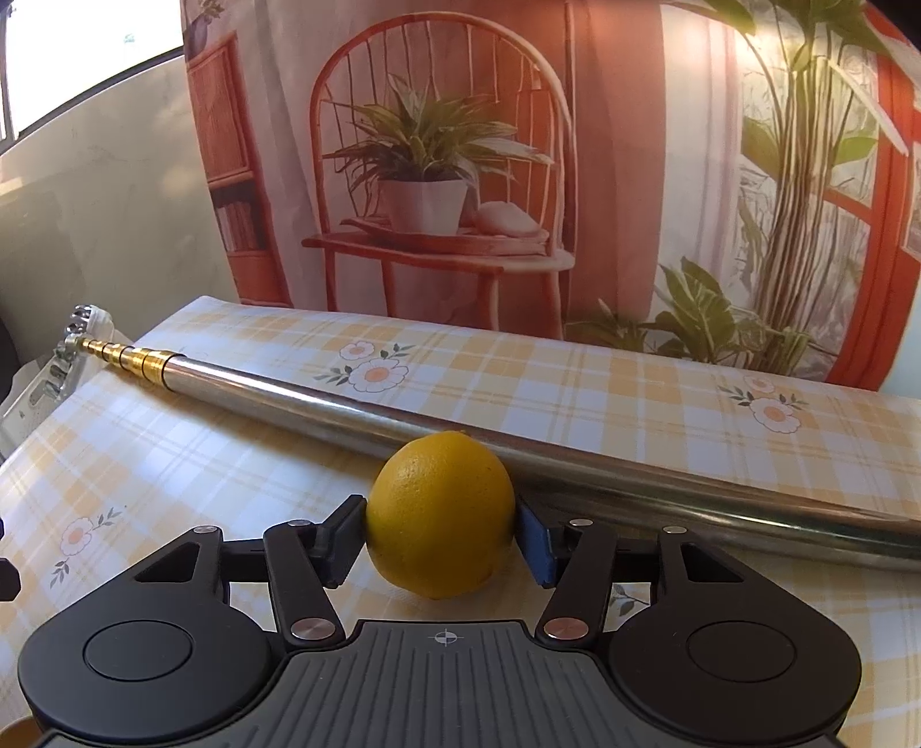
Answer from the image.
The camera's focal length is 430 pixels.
the long metal pole distance to camera: 159 mm
required jaw opening for the lemon: 44 mm
point-to-point distance the long metal pole at (634, 494)–the lemon at (439, 518): 90 mm
distance from camera to the lemon: 117 mm
